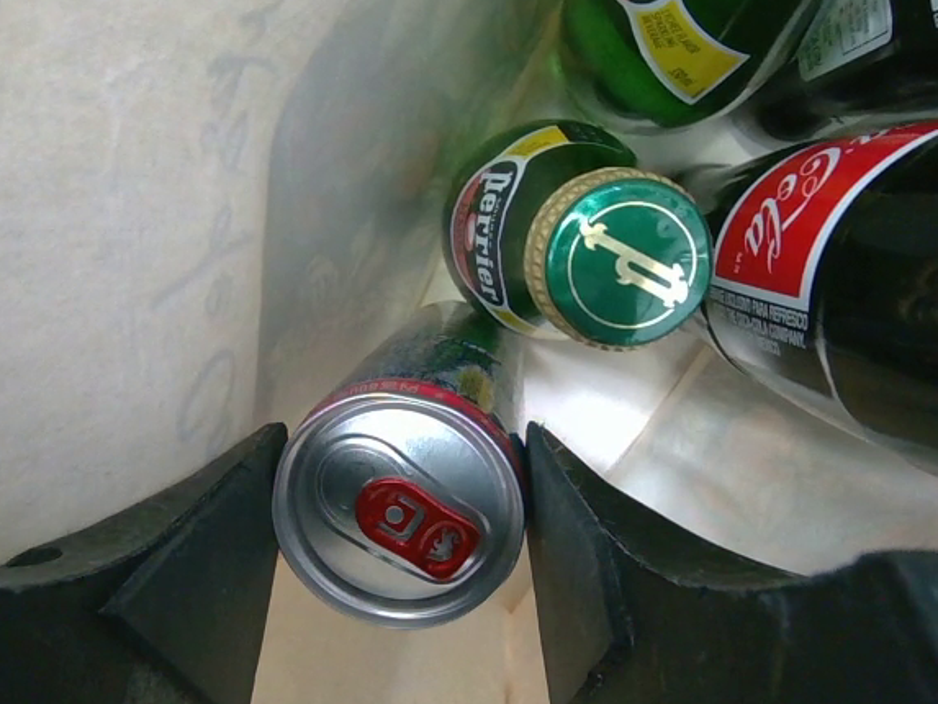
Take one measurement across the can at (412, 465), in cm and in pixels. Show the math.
Physical size: about 4.8 cm
Endpoints: (280, 465), (519, 465)
Apparent size = 519 - 280 = 239 px
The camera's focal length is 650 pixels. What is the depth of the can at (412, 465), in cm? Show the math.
Distance = focal length * physical size / apparent size = 650 * 4.8 / 239 = 13.1 cm
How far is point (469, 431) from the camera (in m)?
0.12
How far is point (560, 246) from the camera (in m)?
0.10
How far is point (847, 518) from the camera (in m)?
0.18
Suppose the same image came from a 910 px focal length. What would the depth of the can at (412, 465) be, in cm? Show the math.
Distance = focal length * physical size / apparent size = 910 * 4.8 / 239 = 18.3 cm
